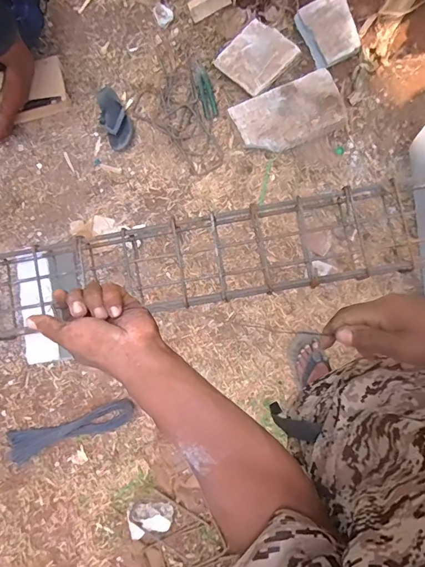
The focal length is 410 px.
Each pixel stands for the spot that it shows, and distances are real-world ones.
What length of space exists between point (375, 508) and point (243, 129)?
4.281ft

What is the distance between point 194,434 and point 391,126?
4.504 feet

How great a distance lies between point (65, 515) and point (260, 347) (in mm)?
825

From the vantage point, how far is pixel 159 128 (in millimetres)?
1505

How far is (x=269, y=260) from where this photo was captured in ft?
4.544

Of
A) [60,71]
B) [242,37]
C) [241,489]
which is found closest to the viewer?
[241,489]

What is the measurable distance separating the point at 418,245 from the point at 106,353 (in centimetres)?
119.7

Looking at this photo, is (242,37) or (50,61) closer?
(242,37)

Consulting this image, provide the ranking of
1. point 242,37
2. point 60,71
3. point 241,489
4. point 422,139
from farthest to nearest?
point 60,71 → point 242,37 → point 422,139 → point 241,489

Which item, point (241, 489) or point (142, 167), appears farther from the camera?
point (142, 167)

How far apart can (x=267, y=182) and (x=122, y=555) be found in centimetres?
129.2

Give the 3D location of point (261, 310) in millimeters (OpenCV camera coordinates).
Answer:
(161, 89, 1353)

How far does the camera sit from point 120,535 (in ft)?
4.168

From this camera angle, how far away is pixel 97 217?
4.774 feet

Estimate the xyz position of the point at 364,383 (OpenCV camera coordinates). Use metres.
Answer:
(0.164, 0.107, 0.440)

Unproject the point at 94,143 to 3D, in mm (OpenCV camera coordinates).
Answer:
(-445, -526, 1533)

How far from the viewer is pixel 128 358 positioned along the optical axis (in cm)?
36.7

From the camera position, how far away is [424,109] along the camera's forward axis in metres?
1.377

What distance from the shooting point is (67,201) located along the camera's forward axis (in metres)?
1.496

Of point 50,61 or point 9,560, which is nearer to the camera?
point 9,560

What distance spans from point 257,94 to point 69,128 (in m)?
0.715

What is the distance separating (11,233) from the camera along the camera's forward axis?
1.511 meters

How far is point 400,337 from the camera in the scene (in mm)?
370
